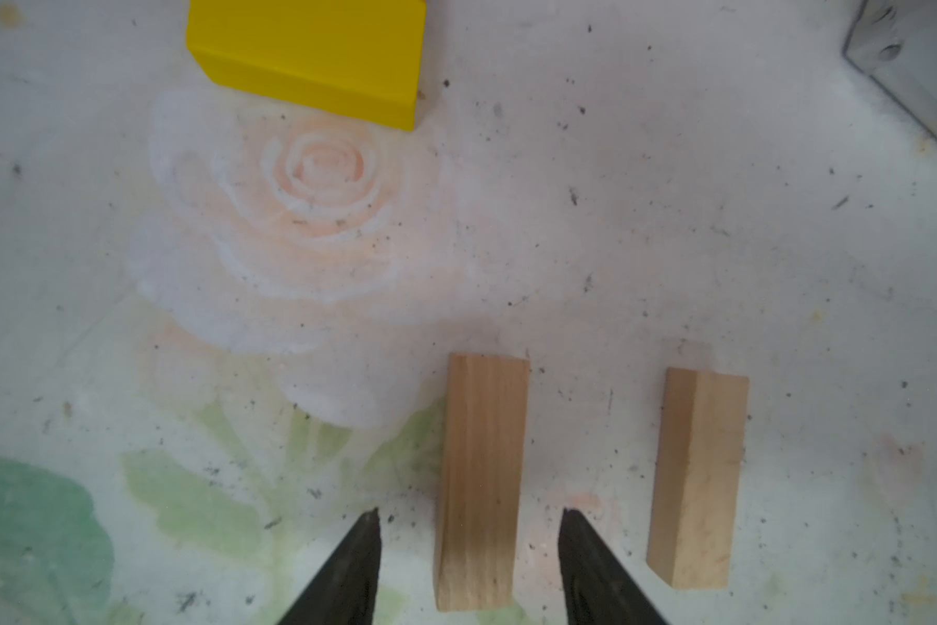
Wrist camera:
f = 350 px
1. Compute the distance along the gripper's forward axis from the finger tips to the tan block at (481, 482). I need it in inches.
~0.6 inches
